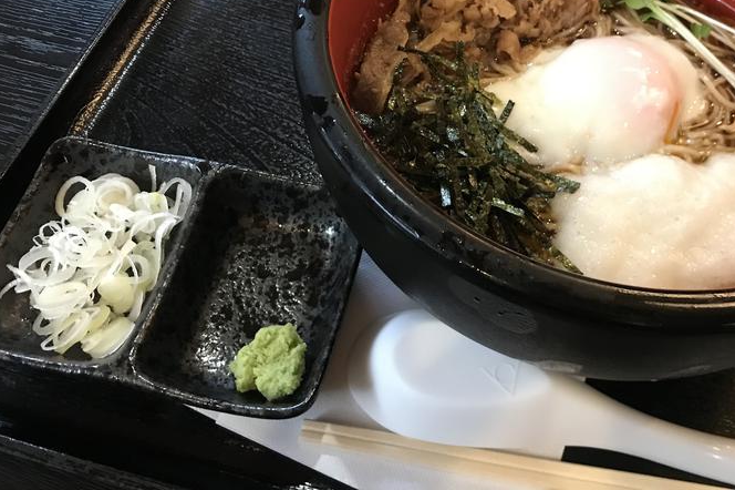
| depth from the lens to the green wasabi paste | 31.7 cm |
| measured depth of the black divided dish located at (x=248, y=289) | 34.9 cm |
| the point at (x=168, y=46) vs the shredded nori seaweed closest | the shredded nori seaweed |
